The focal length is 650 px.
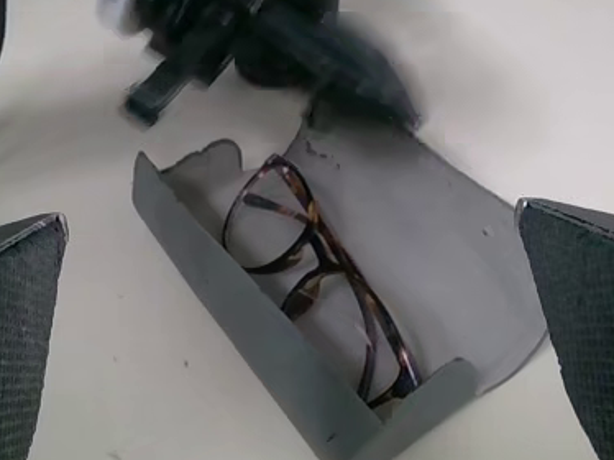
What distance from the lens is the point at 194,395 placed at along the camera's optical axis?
0.777 ft

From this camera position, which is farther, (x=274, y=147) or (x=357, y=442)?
(x=274, y=147)

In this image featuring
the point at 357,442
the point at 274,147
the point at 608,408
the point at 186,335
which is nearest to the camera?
the point at 608,408

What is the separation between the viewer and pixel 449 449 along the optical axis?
21.9 cm

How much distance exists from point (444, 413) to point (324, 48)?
138 mm

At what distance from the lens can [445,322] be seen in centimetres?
25.7

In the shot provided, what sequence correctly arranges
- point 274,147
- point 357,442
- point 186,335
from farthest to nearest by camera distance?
point 274,147
point 186,335
point 357,442

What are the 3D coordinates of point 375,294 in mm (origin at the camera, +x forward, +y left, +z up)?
(259, -26, -25)

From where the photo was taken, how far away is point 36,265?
0.279 feet

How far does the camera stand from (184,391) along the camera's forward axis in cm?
23.7

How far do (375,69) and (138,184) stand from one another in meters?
0.110

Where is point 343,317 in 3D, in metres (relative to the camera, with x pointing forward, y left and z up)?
(0.252, -0.013, -0.033)

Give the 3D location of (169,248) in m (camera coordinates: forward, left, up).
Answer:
(0.265, 0.057, -0.008)

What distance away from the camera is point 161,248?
0.948 feet

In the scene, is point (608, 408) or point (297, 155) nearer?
point (608, 408)

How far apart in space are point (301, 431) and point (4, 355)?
0.533 feet

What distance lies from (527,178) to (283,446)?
0.556ft

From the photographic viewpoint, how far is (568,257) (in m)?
0.093

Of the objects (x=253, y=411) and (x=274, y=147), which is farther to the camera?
(x=274, y=147)

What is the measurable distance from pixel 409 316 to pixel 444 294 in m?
0.017

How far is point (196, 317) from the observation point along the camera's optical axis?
26.2 cm

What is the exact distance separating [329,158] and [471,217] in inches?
2.84

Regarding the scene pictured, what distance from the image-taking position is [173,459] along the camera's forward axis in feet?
0.720
